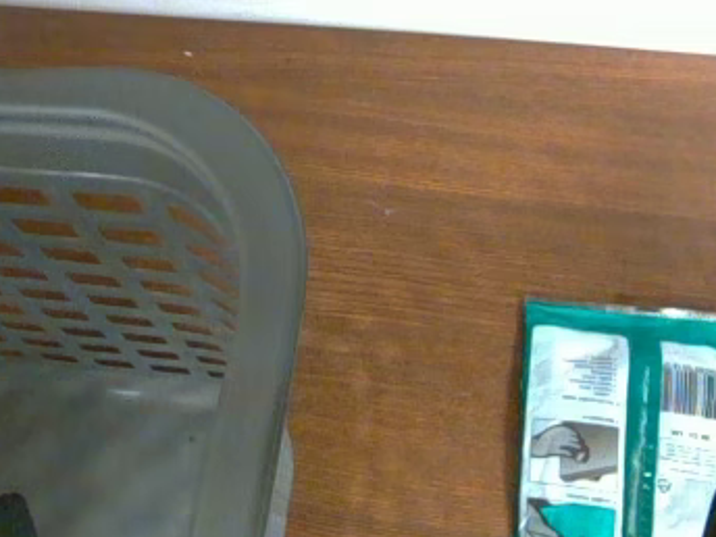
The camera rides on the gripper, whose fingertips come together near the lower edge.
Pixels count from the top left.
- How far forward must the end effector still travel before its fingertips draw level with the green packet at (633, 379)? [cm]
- Close to 28.5 centimeters.
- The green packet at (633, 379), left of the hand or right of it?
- I'd say right.
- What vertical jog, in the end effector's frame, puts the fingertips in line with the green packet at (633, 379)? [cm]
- Go 16.4 centimeters down.
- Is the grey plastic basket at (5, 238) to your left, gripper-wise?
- Yep
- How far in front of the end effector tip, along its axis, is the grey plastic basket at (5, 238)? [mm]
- 177 millimeters from the fingertips.
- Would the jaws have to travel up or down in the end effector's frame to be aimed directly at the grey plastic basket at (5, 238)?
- Move down.
